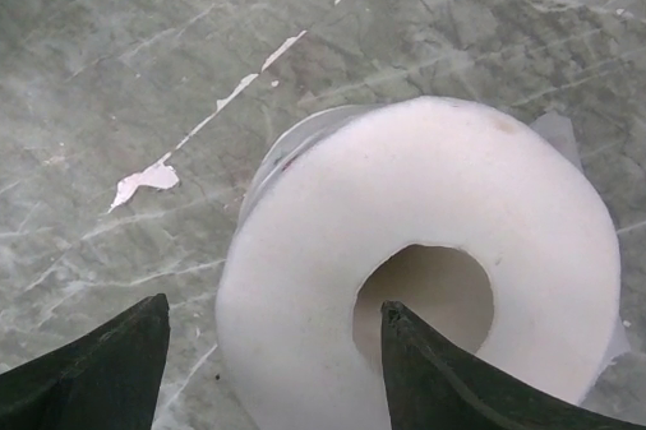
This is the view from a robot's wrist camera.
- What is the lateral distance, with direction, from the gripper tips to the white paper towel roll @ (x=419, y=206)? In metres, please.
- It's 0.04 m to the right.
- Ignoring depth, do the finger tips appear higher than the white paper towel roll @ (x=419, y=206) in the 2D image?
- No.
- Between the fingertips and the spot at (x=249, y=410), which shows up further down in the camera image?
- In the camera image, the spot at (x=249, y=410) appears further down.
